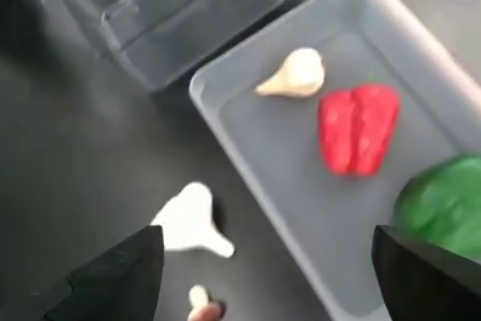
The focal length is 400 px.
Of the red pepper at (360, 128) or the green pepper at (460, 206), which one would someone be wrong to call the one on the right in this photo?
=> the red pepper
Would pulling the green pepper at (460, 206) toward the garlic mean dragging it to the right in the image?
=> no
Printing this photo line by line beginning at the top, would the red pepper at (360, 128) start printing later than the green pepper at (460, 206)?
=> no
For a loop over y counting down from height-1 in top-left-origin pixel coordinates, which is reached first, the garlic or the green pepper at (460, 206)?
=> the green pepper
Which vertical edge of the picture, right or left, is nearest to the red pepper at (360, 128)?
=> right
